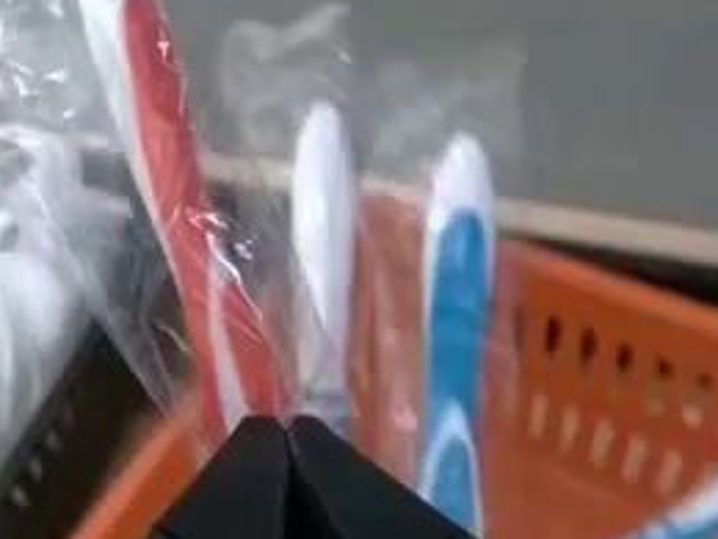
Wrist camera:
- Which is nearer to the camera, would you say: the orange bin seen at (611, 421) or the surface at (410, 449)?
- The surface at (410, 449)
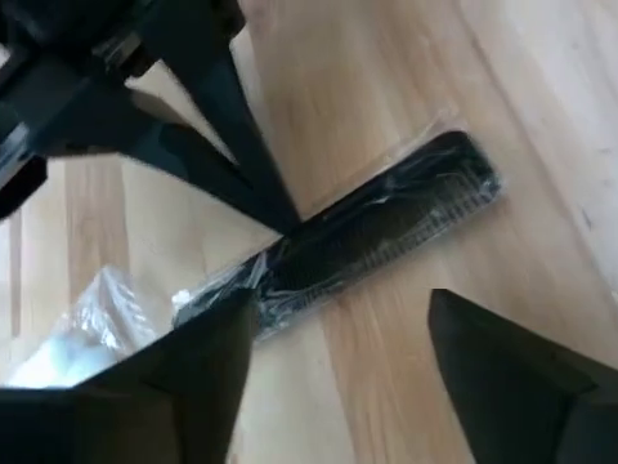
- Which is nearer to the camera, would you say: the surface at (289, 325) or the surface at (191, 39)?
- The surface at (191, 39)
